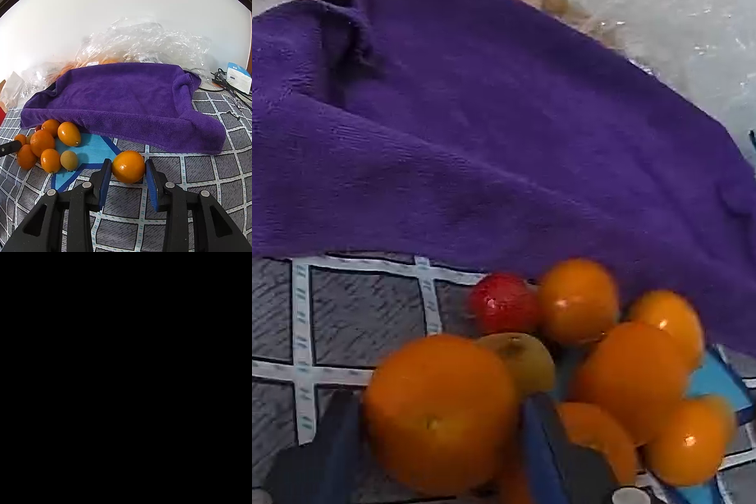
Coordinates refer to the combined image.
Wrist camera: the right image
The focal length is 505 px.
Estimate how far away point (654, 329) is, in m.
0.154
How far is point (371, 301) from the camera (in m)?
0.153
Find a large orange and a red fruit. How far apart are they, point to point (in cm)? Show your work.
Large orange: at (442, 403), depth ≈ 10.5 cm
Red fruit: at (505, 304), depth ≈ 15.4 cm
Offset across the image ≈ 2.6 cm
Depth offset = 15.4 − 10.5 = 4.9 cm
Straight-line distance = √(offset across the image² + depth offset²) = √(2.6² + 4.9²) = 5.5 cm
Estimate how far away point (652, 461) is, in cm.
15.6
